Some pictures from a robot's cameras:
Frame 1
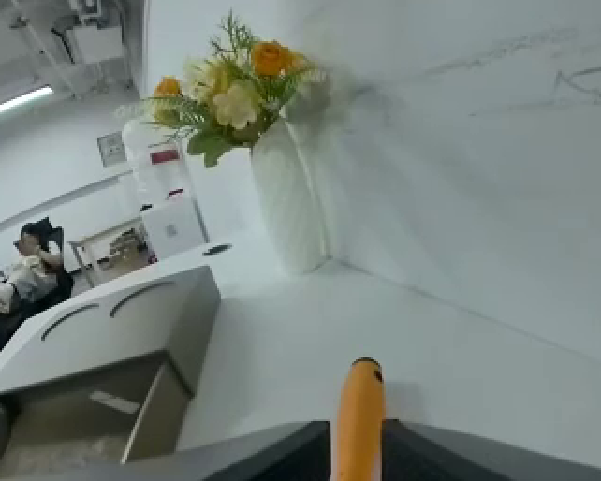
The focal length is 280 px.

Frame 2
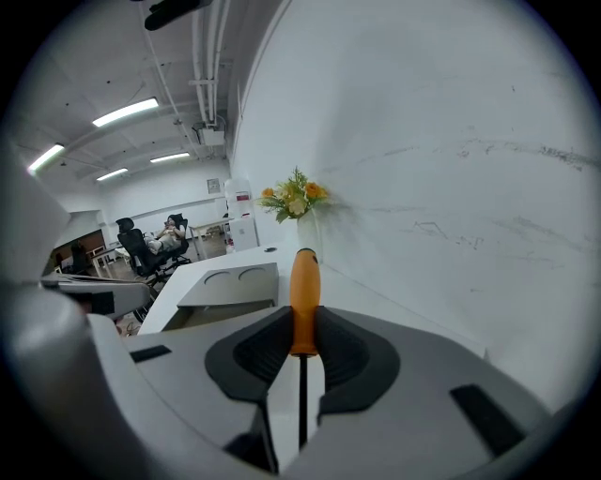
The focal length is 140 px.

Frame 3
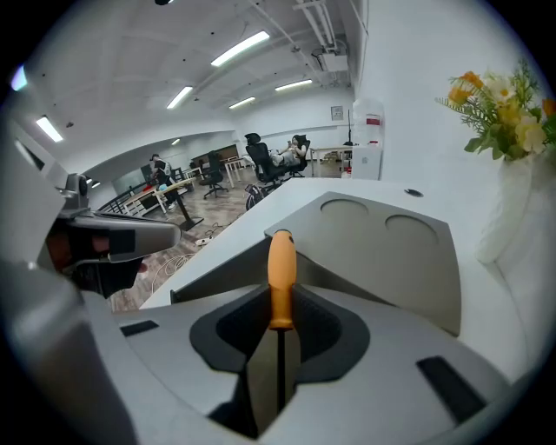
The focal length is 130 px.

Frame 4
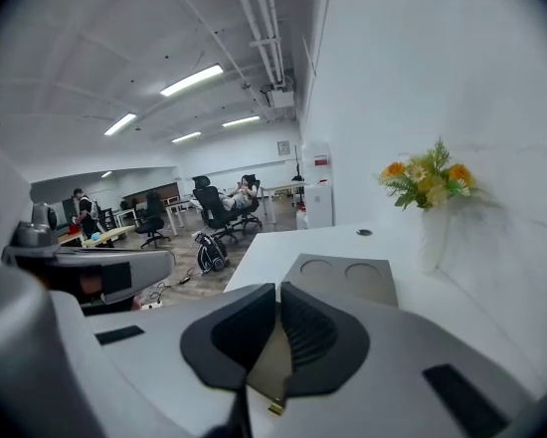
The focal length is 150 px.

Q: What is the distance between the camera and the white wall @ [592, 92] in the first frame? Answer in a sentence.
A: That's 9.9 centimetres.
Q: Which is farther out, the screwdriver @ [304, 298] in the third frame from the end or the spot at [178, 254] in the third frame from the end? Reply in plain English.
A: The spot at [178, 254] in the third frame from the end.
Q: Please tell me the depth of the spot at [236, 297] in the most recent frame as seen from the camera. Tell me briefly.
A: About 8.5 centimetres.
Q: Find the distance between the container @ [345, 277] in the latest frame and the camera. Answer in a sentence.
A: The container @ [345, 277] in the latest frame sits about 30.0 centimetres away.
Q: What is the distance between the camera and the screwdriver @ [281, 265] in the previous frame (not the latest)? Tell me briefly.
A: 11.6 centimetres or so.
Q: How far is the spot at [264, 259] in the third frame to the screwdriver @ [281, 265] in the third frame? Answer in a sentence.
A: I get 9.1 centimetres.
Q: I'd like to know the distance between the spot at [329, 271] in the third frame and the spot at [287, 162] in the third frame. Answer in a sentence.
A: That's roughly 238.1 centimetres.
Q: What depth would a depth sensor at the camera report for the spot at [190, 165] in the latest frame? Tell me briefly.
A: Somewhere near 540.7 centimetres.
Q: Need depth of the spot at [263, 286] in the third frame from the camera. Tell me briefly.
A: Maybe 10.1 centimetres.
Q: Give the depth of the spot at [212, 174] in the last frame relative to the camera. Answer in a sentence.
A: It's roughly 547.7 centimetres from the lens.
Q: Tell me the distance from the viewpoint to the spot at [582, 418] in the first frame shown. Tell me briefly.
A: Roughly 9.1 centimetres.
